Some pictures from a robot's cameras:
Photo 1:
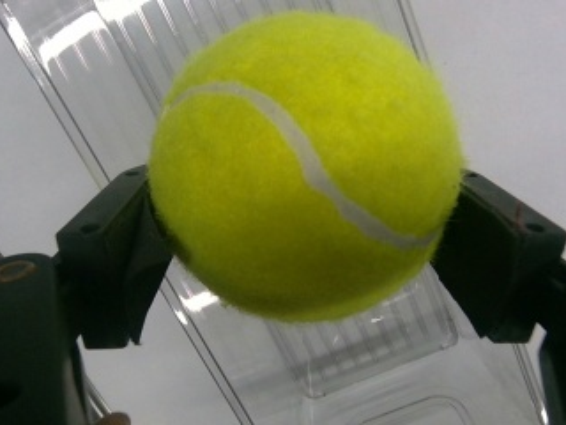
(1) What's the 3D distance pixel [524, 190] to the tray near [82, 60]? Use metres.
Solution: I'd say 0.218 m.
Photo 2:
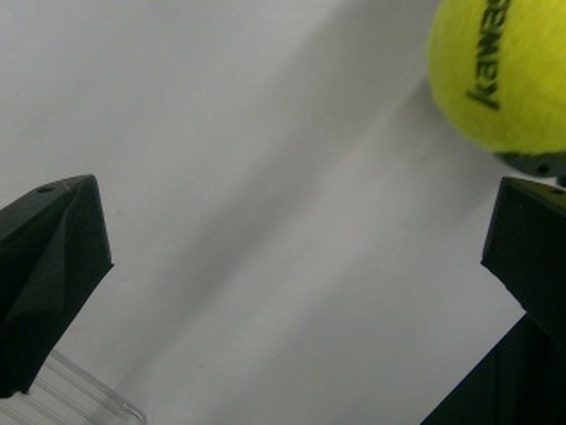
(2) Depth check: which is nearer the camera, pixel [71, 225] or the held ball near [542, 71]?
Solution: pixel [71, 225]
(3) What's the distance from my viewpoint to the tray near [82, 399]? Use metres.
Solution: It's roughly 0.185 m from the lens.
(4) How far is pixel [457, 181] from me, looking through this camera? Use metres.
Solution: I'd estimate 0.188 m.
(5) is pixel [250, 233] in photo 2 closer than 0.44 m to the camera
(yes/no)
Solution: Yes
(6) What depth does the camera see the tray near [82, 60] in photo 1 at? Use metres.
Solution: The tray near [82, 60] in photo 1 sits about 0.171 m away.
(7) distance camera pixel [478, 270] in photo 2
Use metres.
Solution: It's roughly 0.197 m from the lens.
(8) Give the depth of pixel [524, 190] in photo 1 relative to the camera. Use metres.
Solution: I'd estimate 0.190 m.
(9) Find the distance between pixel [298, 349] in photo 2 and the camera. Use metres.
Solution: Depth: 0.193 m.
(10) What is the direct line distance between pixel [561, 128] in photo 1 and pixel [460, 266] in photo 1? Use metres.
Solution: 0.135 m or so.
